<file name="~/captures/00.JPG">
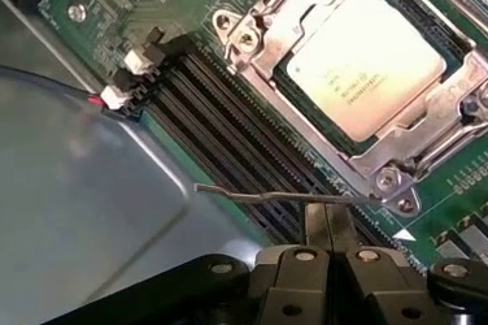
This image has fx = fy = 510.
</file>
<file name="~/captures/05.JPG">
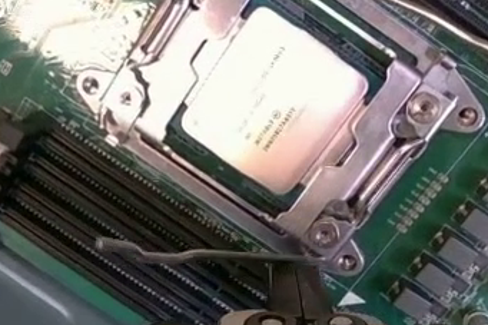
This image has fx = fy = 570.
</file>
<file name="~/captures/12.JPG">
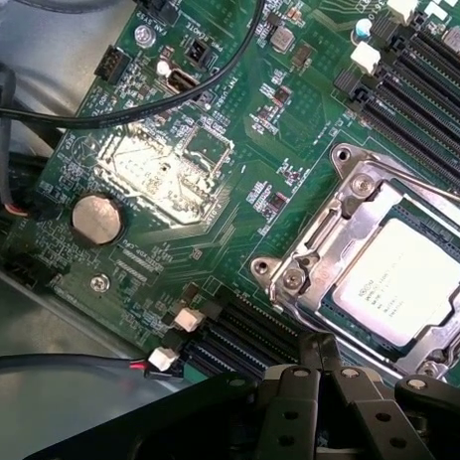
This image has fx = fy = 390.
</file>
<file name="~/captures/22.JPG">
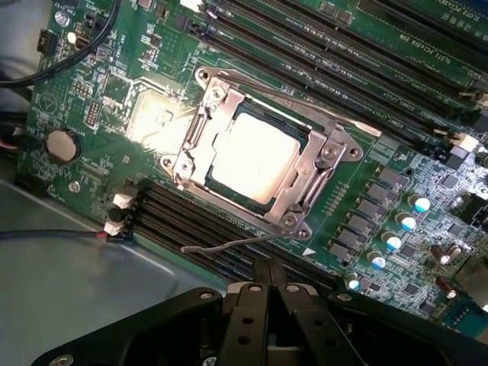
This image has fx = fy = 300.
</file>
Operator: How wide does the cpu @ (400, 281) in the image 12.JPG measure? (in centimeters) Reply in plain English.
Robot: The cpu @ (400, 281) in the image 12.JPG: about 4.2 centimeters.
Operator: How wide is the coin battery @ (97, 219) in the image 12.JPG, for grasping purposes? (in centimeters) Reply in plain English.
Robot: The coin battery @ (97, 219) in the image 12.JPG: about 2.2 centimeters.
